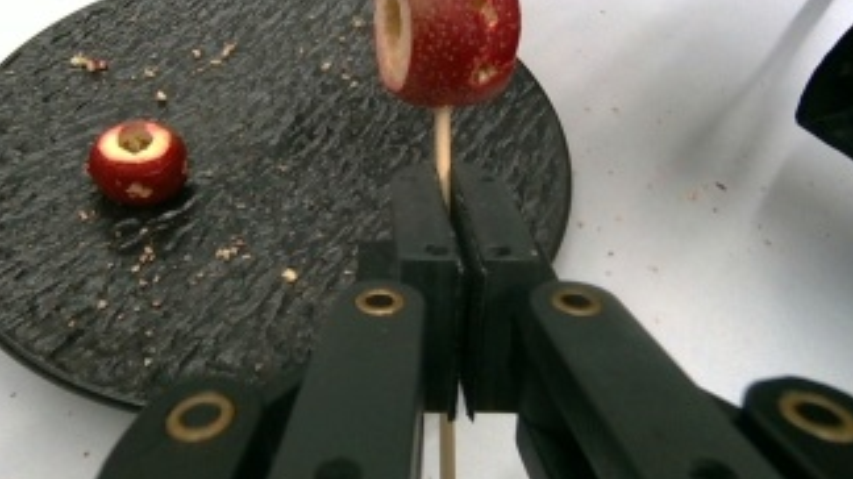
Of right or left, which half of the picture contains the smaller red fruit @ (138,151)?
left
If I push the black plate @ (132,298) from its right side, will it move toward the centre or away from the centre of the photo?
away from the centre
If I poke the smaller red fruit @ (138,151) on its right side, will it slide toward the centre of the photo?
no
